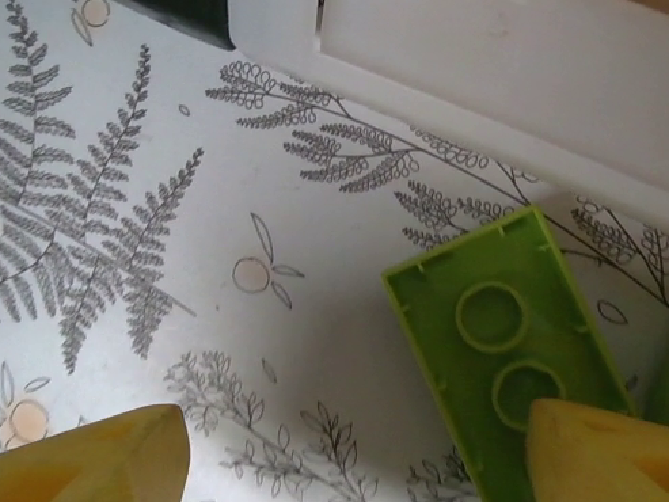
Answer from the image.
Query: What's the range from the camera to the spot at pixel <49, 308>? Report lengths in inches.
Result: I'd estimate 5.1 inches.
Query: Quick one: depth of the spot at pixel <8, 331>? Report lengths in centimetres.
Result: That's 13.1 centimetres.
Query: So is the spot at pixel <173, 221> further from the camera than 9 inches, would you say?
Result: nope
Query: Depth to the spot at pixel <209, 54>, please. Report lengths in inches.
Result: 4.7 inches from the camera.
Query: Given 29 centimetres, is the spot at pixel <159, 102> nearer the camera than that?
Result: yep
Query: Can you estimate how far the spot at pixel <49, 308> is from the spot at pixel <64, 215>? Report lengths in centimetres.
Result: roughly 2.3 centimetres
